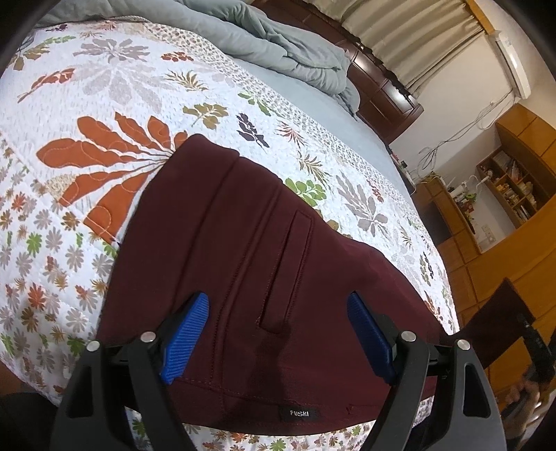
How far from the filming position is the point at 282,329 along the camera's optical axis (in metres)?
0.138

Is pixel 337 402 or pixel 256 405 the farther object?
pixel 337 402

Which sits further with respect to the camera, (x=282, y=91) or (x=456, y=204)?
(x=456, y=204)

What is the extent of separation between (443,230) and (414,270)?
1.784 meters

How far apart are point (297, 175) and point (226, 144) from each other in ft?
0.428

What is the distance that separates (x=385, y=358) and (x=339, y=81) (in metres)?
1.423

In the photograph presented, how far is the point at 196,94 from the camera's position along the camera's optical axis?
260 mm

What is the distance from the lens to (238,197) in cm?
15.0

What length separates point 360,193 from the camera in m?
0.460

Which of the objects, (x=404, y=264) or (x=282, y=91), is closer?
(x=404, y=264)

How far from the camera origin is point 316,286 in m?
0.168

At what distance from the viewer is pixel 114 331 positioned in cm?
7.9

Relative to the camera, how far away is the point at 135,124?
154mm

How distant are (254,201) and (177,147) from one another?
0.330 ft

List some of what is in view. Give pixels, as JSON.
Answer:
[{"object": "flowered quilt", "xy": [87, 104]}]

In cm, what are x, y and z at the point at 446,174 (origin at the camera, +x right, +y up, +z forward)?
(207.3, 76.2, 192.1)

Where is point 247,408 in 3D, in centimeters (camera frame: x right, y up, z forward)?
(-1.8, -10.3, 9.6)

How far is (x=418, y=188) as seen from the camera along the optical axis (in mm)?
2098
